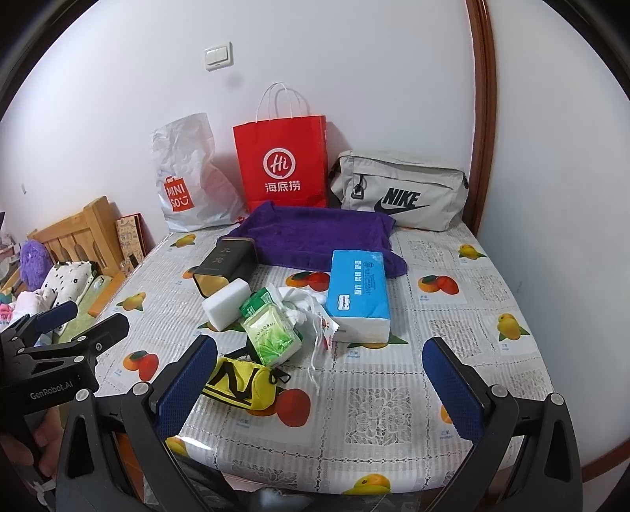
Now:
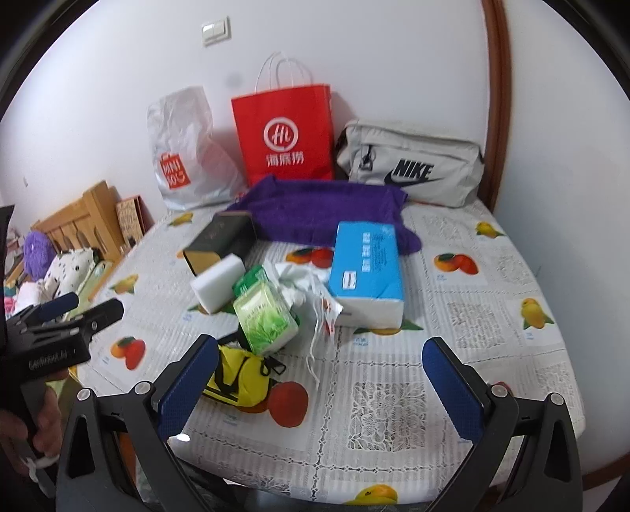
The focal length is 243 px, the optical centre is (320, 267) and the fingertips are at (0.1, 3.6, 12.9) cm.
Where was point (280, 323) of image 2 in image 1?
[286, 339]
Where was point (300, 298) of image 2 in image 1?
[301, 318]
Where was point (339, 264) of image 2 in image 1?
[334, 287]
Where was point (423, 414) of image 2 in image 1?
[408, 414]
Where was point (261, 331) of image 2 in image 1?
[270, 345]
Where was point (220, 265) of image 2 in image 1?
[228, 288]
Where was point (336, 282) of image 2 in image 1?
[332, 303]
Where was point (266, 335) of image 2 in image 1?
[274, 349]
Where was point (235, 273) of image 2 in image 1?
[242, 295]
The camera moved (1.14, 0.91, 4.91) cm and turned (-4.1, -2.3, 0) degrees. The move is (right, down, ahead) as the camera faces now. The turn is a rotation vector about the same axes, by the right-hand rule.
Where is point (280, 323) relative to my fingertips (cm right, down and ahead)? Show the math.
Same point in image 1: (286, 339)
Lens distortion: small
With the camera's turn undone = (286, 339) rotated by (4.1, 2.3, 0) degrees = (296, 320)
Shift in x = 296 − 280 = 16 px
Pixels from centre = 296 − 320 = -24 px
Depth = (focal length × move right − pixels from centre × move ahead) / shift = (243 × 1.14 − (-24) × 4.91) / 16 = (277.02 − (-117.84)) / 16 = 394.86 / 16 = 24.7 cm
Right of the camera = (x − centre x) × depth / focal length = (280 − 320) × 24.7 / 243 = -4.1 cm
Down from the camera = (y − centre y) × depth / focal length = (323 − 267) × 24.7 / 243 = 5.7 cm
From the fingertips = (right, down, depth) − fingertips = (-4.1, 5.7, 24.7) − (0.1, 3.6, 12.9) = (-4.2, 2.1, 11.8) cm
Would the fingertips close on that exact spot? no
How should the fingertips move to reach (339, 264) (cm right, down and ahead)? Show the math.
Same point in image 1: (334, 287)
Lens distortion: small
With the camera's turn undone = (334, 287) rotated by (4.1, 2.3, 0) degrees = (344, 270)
Shift in y = 270 − 264 = 6 px, too small to triangulate
Depth ≈ 30.1 cm
Right of the camera = (x − centre x) × depth / focal length = (339 − 320) × 30.1 / 243 = 2.4 cm
Down from the camera = (y − centre y) × depth / focal length = (264 − 267) × 30.1 / 243 = -0.4 cm
From the fingertips = (right, down, depth) − fingertips = (2.4, -0.4, 30.1) − (0.1, 3.6, 12.9) = (2.3, -4.0, 17.2) cm
Would the fingertips close on that exact spot? no
